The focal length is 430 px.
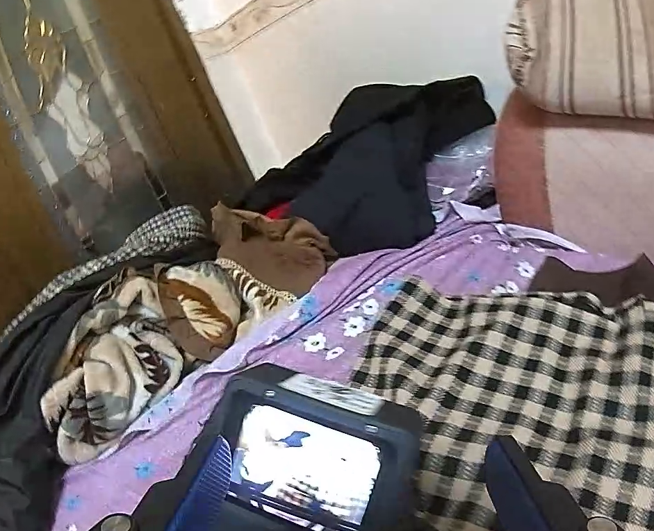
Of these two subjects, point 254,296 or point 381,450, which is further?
point 254,296

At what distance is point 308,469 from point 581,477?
0.618ft

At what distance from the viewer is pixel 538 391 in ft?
0.972

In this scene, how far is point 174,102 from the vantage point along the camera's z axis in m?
1.134

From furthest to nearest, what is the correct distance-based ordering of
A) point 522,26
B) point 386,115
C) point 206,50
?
point 206,50, point 386,115, point 522,26

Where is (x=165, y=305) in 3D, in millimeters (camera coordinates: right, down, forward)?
(-223, 49, 556)

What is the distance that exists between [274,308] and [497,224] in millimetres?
353

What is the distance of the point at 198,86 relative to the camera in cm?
117.0

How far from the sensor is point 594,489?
0.203 meters

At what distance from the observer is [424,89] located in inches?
29.71

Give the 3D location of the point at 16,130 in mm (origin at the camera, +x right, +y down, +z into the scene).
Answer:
(-789, -373, 840)

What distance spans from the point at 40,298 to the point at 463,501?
644mm

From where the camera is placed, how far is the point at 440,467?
267mm

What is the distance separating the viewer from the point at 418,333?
39.9 centimetres

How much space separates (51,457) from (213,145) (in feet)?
3.296

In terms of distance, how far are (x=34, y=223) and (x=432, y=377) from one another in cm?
102.7

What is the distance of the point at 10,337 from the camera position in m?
0.471

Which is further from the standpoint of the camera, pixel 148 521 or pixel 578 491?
pixel 578 491

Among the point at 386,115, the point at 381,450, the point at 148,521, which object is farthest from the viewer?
the point at 386,115

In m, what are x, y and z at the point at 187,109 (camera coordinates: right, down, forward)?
(-0.413, -0.471, 1.164)

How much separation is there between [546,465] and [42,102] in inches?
48.95

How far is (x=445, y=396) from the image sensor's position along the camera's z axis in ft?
1.041

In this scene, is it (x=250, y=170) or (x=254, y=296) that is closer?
(x=254, y=296)
